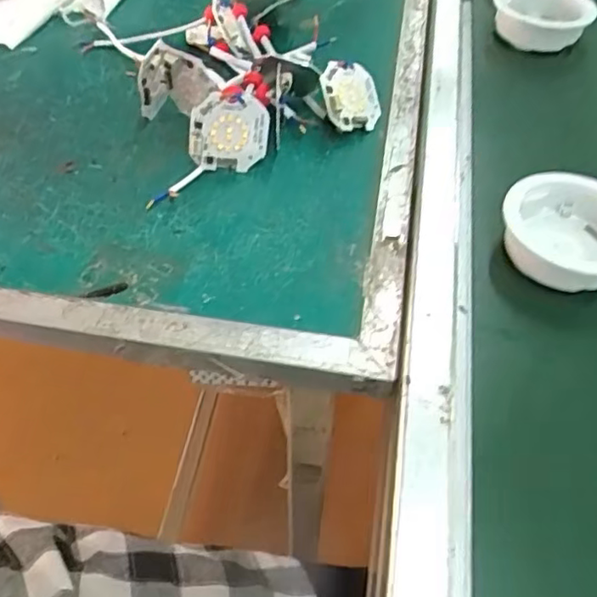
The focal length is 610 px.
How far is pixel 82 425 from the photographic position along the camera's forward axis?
1117 mm

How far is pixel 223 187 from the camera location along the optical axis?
39.2cm

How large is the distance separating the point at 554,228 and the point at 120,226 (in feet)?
0.84

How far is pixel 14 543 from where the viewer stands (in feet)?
1.13

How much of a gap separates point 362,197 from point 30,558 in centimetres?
28.2

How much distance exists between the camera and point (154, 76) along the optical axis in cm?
42.1

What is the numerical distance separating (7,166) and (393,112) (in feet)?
0.88

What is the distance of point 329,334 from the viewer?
0.32 metres

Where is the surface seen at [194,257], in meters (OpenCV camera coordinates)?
(-0.060, -0.023, 0.352)

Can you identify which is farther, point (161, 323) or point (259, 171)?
point (259, 171)

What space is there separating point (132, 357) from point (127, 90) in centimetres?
23.1

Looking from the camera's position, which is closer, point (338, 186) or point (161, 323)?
point (161, 323)

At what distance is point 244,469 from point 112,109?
0.78m

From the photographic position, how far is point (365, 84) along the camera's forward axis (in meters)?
0.44

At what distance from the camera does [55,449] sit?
1121mm

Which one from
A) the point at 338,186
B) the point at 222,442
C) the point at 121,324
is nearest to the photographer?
the point at 121,324

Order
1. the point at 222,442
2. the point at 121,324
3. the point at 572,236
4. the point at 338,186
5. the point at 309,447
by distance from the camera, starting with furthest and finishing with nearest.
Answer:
the point at 222,442 > the point at 309,447 > the point at 338,186 > the point at 572,236 > the point at 121,324

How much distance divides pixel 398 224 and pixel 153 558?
0.25 metres

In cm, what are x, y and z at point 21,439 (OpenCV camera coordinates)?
(-51.2, 26.1, 112.1)

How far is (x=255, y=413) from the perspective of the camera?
108.2cm

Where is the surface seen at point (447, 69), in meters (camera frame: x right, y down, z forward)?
(0.106, -0.163, 0.440)

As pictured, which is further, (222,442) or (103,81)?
(222,442)

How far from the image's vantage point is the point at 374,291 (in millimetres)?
335
